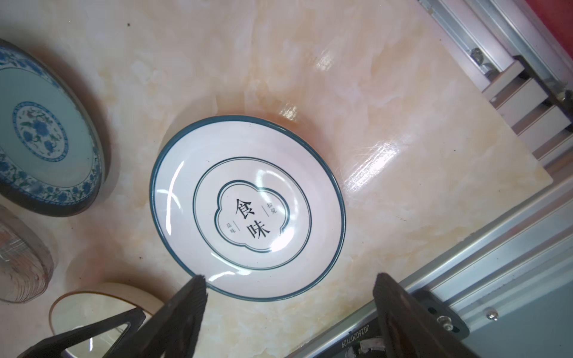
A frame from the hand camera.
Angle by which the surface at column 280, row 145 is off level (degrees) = 29
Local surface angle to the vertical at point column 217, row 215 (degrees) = 88
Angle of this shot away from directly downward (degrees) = 24
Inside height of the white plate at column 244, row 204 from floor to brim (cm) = 1.5
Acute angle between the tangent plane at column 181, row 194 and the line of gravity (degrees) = 69
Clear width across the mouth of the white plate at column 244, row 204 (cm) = 16.9
